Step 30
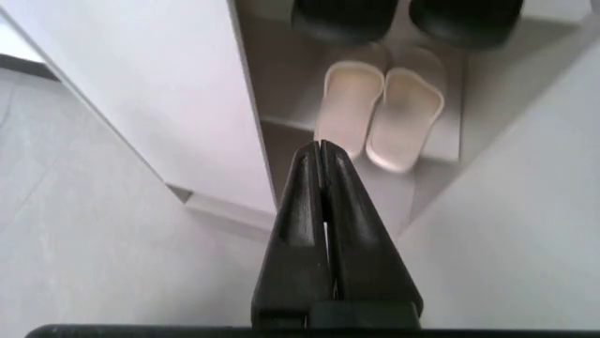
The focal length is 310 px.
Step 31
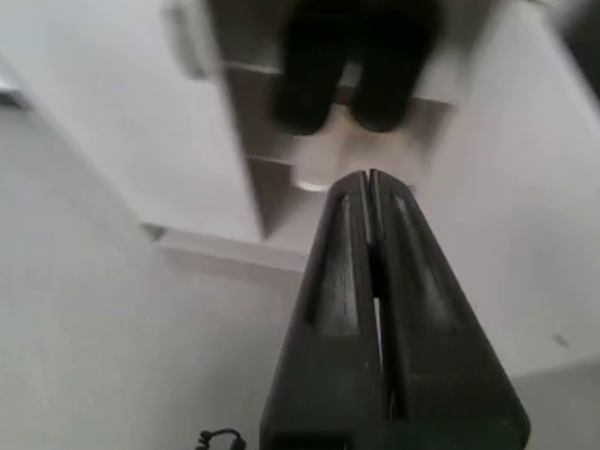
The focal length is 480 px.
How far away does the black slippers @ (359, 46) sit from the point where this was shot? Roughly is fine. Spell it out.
twenty-four inches
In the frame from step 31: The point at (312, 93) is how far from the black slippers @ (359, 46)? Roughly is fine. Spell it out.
three inches
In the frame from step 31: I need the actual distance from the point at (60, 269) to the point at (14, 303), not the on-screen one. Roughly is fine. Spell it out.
five inches
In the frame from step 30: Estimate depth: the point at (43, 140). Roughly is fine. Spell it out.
thirty-nine inches
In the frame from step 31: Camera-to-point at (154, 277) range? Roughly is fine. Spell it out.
forty-four inches
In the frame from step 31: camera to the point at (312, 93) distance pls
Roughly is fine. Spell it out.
twenty-four inches
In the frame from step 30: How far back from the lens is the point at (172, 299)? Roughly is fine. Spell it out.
twenty-nine inches
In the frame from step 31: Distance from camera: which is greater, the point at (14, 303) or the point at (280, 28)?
the point at (14, 303)
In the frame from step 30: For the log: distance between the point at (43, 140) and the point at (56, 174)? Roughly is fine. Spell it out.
six inches
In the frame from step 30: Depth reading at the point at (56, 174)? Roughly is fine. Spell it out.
thirty-seven inches
